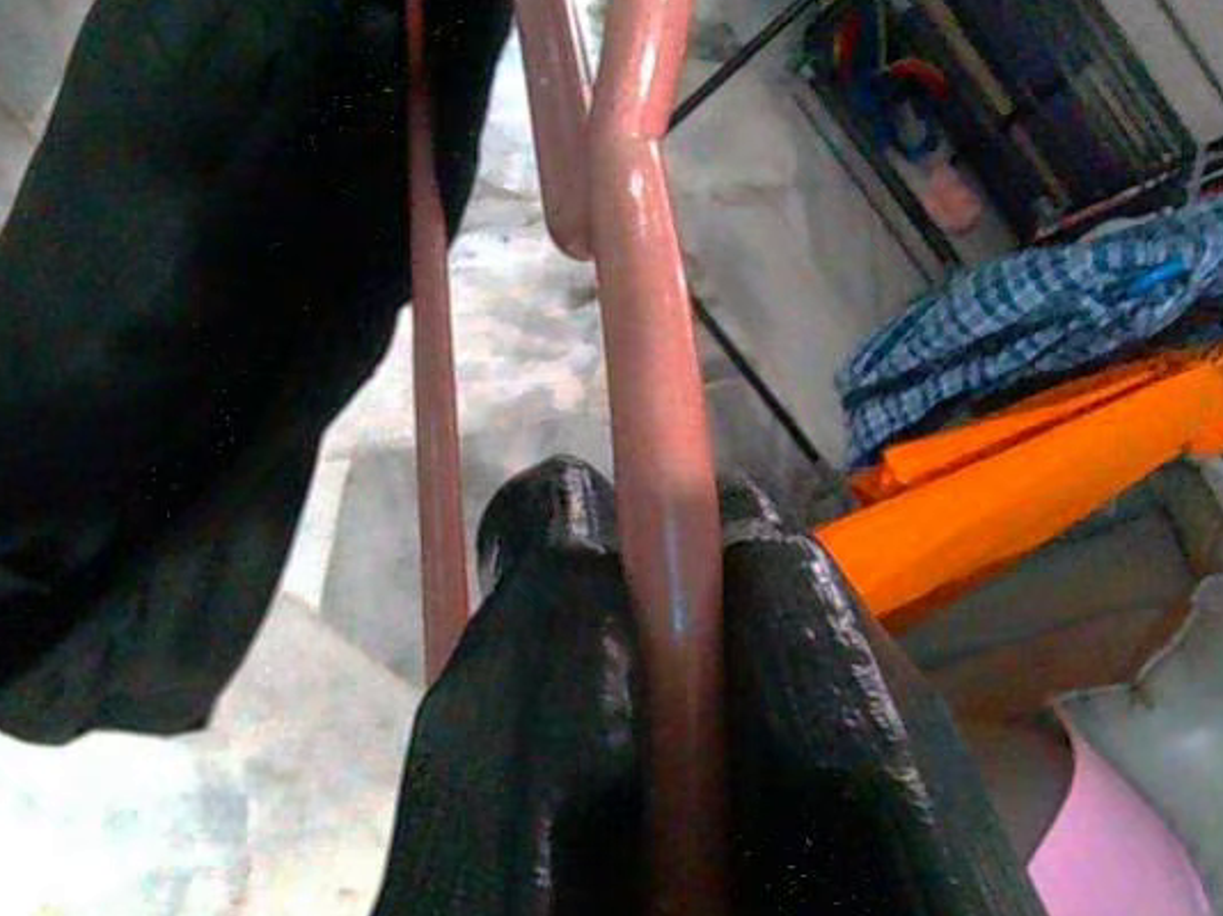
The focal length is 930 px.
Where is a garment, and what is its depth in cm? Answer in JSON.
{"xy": [1038, 314], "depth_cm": 62.8}
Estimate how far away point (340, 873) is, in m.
0.78
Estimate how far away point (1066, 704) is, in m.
0.78
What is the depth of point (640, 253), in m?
0.08
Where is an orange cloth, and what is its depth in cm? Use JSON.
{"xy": [972, 498], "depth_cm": 68.0}
